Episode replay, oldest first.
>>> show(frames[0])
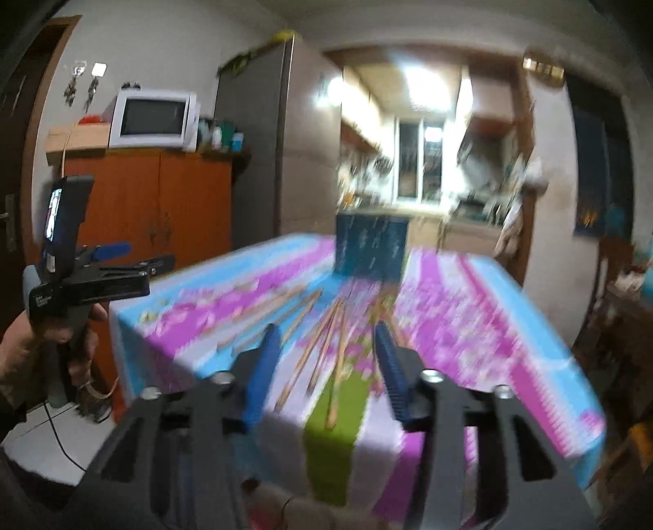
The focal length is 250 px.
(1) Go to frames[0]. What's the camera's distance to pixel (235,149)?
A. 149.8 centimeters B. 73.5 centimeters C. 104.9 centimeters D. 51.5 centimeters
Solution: C
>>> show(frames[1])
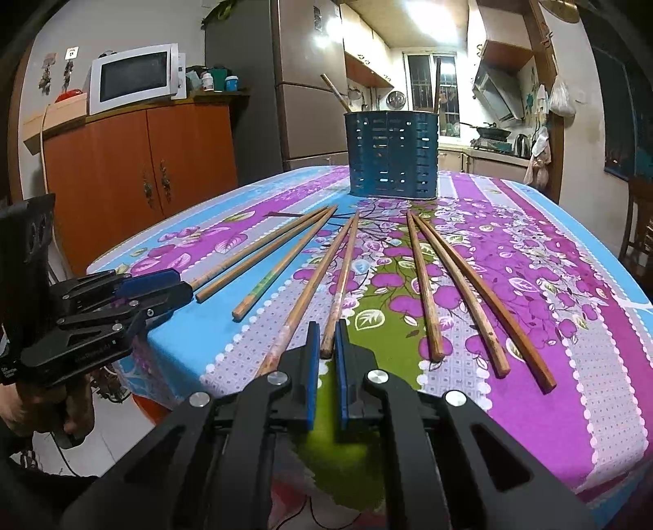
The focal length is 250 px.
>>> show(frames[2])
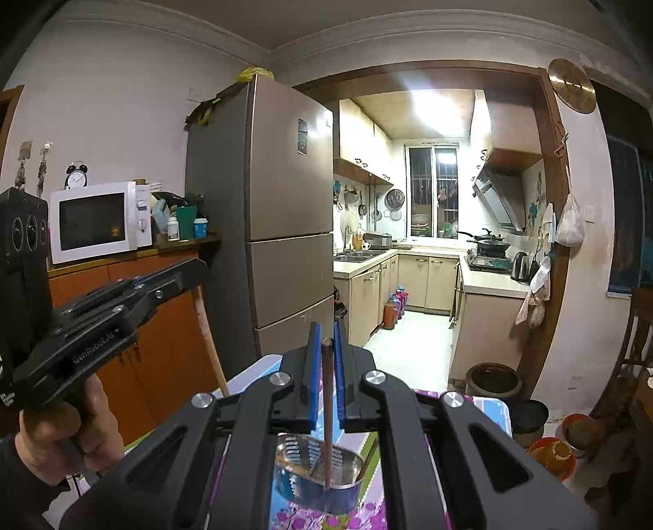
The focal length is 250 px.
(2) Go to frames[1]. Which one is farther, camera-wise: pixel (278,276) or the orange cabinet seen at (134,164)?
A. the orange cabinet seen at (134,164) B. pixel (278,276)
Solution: A
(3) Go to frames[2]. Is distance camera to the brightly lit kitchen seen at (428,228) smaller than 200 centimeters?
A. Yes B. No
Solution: B
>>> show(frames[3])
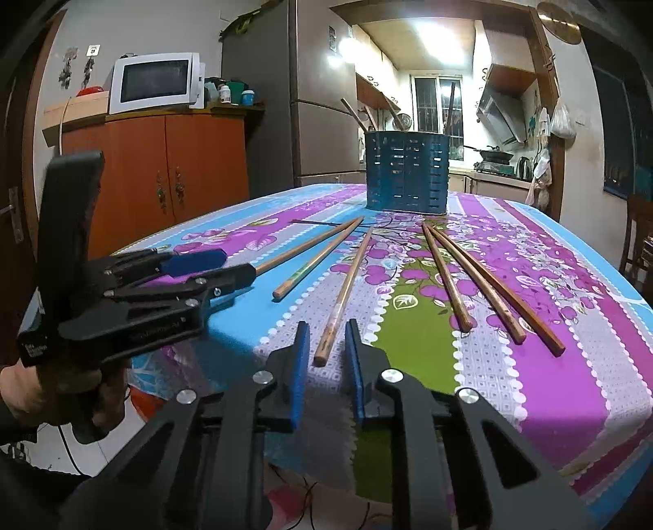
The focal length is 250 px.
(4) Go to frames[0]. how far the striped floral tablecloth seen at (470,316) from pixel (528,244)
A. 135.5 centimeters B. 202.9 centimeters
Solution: A
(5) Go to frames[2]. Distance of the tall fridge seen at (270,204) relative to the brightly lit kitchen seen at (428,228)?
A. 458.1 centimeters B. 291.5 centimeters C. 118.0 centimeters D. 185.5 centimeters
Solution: B
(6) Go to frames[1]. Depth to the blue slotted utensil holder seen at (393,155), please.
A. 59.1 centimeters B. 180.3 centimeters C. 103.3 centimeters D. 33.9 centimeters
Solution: D
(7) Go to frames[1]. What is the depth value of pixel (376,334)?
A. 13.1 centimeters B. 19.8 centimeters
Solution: A
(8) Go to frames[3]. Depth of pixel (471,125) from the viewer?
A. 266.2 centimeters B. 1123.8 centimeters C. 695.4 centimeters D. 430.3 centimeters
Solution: A
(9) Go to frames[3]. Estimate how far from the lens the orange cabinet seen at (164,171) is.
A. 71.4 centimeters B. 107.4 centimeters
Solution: A
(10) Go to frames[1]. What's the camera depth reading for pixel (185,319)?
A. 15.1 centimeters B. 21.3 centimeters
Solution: A
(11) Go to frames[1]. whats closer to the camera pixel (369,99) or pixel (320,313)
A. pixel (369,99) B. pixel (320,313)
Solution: B
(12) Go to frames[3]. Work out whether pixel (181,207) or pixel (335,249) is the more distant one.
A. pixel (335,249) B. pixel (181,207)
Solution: B
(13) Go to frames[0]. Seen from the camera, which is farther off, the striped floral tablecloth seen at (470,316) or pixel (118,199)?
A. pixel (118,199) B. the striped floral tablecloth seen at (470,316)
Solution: A
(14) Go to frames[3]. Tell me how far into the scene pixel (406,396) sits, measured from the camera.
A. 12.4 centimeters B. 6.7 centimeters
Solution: B
